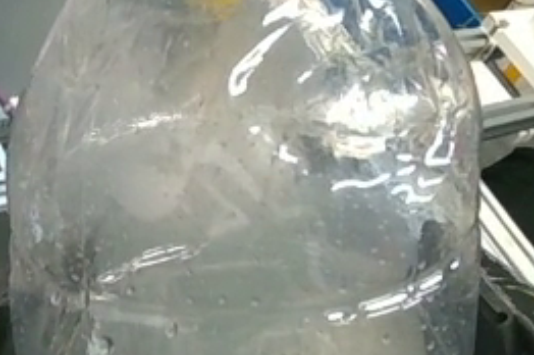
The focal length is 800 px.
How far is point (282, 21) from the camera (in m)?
0.083
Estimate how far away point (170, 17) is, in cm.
8.4
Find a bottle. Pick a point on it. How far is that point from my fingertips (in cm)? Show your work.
Where the fingertips would meet: at (257, 229), depth ≈ 14.9 cm
Bottle: at (247, 125), depth ≈ 7.9 cm
Forward = object depth - fingertip depth = 7.9 - 14.9 = -7.0 cm
Right of the fingertips ≈ 0.0 cm
Down from the fingertips ≈ -1.9 cm
Total distance = sqrt(forward^2 + right^2 + down^2) = sqrt((-7.0)^2 + 0.0^2 + (-1.9)^2) = 7.3 cm
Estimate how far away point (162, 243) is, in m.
0.079
